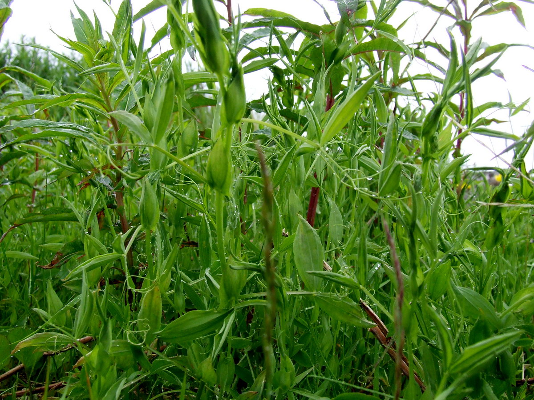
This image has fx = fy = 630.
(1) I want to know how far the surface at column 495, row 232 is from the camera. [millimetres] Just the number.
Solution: 392
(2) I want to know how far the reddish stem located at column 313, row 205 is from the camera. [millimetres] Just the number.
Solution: 500
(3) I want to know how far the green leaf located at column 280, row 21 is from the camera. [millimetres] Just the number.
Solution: 502
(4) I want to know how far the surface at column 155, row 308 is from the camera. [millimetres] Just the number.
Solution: 361
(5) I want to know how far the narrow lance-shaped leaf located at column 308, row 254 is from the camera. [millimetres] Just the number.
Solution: 350
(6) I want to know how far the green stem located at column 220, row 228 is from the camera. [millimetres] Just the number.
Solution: 324
